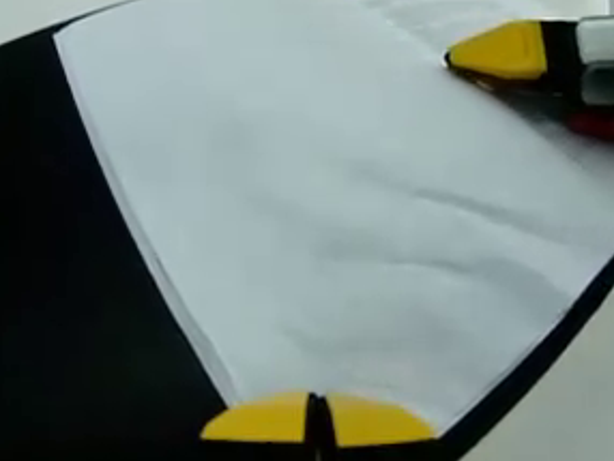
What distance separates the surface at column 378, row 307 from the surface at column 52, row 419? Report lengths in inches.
4.4 inches.

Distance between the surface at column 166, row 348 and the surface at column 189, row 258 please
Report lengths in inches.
1.3 inches.

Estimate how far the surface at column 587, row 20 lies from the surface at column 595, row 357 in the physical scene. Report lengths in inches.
5.8 inches.

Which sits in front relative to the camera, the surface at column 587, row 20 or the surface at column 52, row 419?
The surface at column 52, row 419.

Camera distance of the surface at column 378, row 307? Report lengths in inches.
5.7 inches.

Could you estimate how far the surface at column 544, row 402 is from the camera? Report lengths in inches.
5.2 inches.

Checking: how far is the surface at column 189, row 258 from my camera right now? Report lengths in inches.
6.0 inches.

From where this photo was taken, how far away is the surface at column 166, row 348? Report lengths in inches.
5.3 inches.

